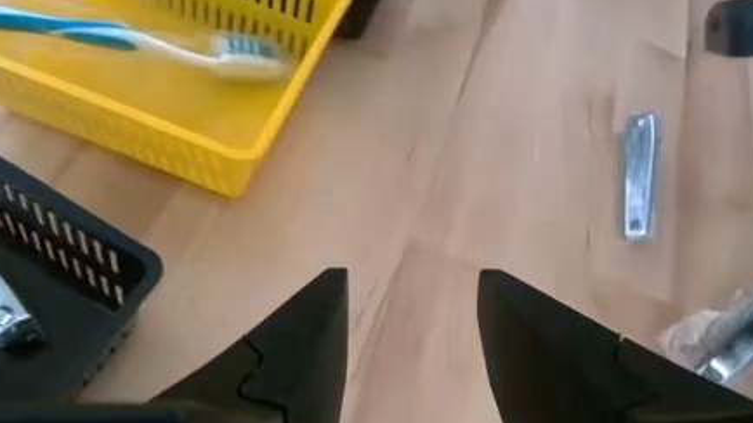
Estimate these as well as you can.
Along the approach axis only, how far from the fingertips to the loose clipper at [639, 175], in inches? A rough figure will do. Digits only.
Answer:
8
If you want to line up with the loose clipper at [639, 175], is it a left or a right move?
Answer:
right
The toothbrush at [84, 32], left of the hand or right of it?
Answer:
left
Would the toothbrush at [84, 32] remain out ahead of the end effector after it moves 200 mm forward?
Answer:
No
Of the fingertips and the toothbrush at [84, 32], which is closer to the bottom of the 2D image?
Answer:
The fingertips
